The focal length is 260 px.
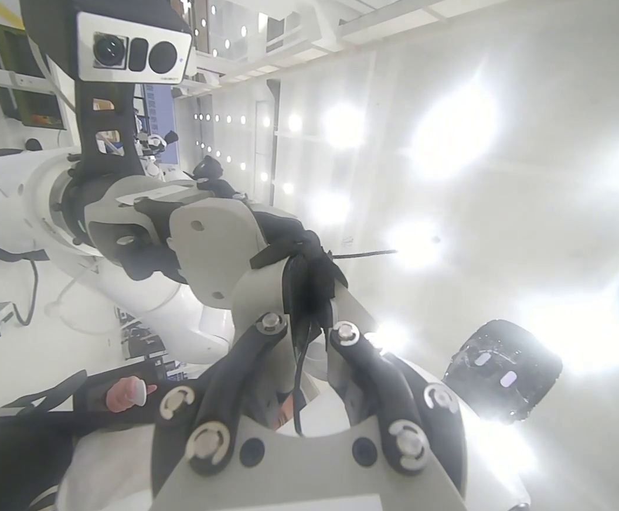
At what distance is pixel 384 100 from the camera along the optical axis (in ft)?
13.244

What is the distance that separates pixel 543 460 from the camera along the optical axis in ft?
8.950

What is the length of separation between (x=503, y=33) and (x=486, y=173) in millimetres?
1466

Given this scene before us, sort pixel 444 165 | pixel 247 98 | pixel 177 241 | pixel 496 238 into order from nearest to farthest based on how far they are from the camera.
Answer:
pixel 177 241 → pixel 496 238 → pixel 444 165 → pixel 247 98

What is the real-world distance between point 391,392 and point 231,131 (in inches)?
300.59

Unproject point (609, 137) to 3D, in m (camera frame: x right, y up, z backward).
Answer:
(2.554, 0.995, -2.199)

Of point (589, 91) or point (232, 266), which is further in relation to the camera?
point (589, 91)

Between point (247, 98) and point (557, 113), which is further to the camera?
point (247, 98)

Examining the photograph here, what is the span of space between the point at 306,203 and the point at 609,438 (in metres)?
5.058

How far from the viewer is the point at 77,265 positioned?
270 millimetres

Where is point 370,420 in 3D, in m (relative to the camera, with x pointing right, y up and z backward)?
(0.015, -0.041, -0.063)

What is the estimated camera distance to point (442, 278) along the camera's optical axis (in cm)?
347.9

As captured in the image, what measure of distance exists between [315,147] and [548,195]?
3.724 metres

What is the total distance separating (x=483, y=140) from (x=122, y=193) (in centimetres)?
376.9

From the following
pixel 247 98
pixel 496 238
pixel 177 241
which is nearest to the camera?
pixel 177 241

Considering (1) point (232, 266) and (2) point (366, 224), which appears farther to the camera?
(2) point (366, 224)

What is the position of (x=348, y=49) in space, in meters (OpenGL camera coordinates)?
(0.659, 3.417, -4.499)

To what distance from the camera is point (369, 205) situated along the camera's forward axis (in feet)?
14.174

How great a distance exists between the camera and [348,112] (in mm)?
4524

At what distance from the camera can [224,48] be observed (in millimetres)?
5904

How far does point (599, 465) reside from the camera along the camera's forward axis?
2.362 metres

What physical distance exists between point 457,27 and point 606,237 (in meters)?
2.929

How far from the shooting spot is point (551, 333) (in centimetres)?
259.1
